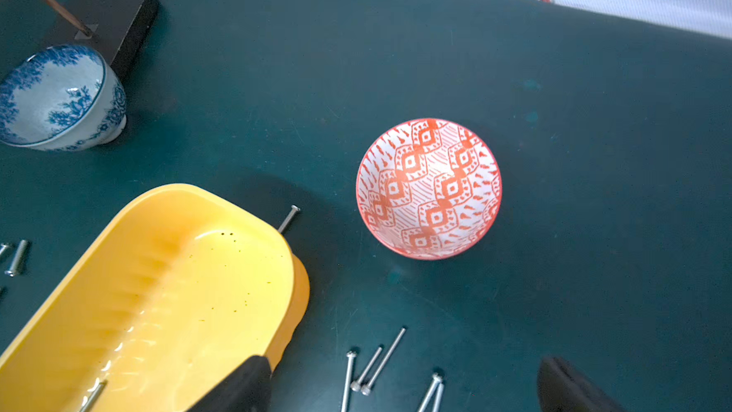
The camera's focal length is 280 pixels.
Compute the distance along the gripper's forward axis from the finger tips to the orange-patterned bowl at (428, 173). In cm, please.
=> About 20.2 centimetres.
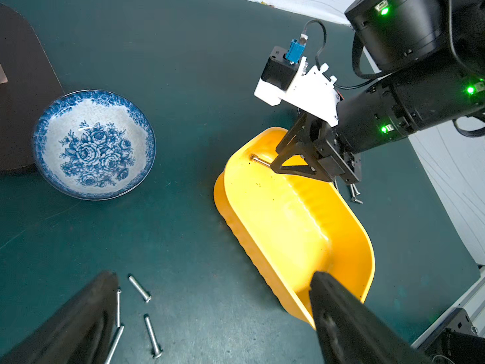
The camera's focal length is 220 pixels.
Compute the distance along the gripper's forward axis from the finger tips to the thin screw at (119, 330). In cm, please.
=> About 6.7 centimetres.
